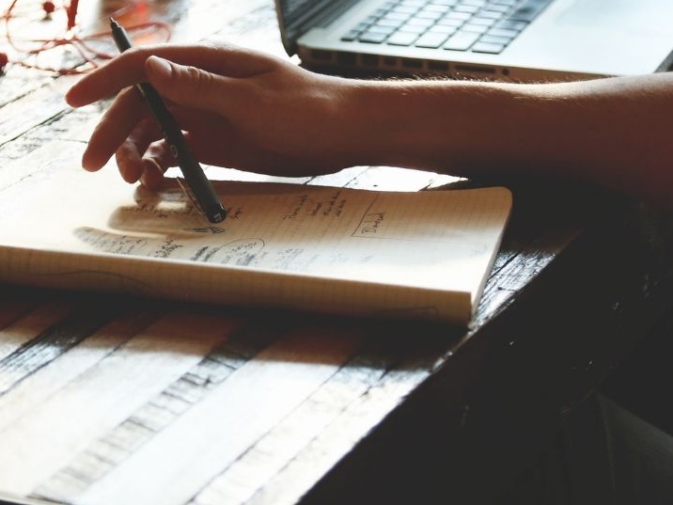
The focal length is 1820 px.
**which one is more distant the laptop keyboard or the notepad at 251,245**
the laptop keyboard

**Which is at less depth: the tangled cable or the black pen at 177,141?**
the black pen

